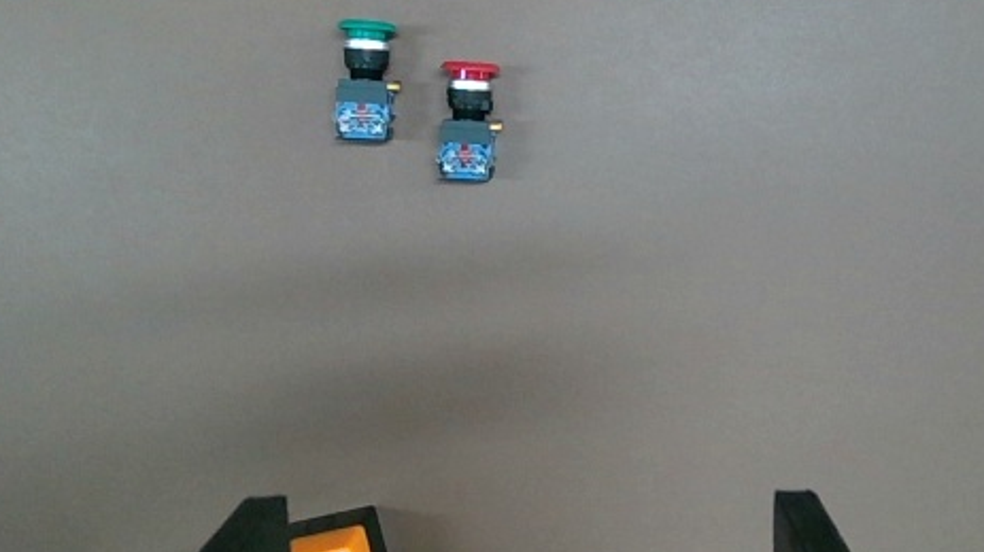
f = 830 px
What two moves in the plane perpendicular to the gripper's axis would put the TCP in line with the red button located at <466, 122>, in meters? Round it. Go 0.06 meters left and 0.07 meters up.
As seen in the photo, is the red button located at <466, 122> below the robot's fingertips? No.
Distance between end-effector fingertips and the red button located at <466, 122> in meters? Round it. Something like 0.40 meters.
